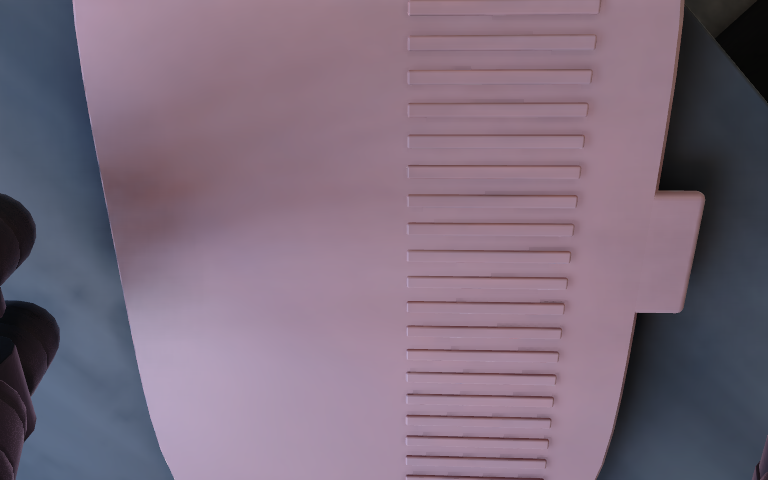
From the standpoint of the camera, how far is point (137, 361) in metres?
0.183

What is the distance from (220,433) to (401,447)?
0.193 feet

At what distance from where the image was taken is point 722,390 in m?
0.191

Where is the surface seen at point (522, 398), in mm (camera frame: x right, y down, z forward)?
(42, 48, 178)

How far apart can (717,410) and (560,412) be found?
2.28 inches

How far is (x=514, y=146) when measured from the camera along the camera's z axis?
0.490 feet

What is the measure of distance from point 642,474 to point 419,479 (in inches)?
3.17

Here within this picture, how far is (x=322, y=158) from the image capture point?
154 millimetres

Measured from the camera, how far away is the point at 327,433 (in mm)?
187

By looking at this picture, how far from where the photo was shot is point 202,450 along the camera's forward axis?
0.193 m

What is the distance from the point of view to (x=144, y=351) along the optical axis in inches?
7.07

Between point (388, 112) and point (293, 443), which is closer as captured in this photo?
point (388, 112)

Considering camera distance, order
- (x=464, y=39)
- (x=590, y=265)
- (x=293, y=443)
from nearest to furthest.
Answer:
(x=464, y=39) → (x=590, y=265) → (x=293, y=443)

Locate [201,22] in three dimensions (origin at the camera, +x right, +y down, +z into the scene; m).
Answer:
(-0.045, -0.053, 0.143)

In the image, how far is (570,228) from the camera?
157 mm

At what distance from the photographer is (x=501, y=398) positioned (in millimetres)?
178

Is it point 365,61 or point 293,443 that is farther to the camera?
point 293,443

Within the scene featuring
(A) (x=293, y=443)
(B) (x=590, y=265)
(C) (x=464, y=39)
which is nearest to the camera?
(C) (x=464, y=39)

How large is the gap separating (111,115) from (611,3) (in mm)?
127

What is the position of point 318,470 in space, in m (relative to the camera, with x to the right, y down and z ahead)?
(-0.022, 0.076, 0.193)

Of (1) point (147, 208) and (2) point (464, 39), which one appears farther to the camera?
(1) point (147, 208)

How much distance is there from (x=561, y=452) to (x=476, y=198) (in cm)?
9.0

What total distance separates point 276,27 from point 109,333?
0.117 meters
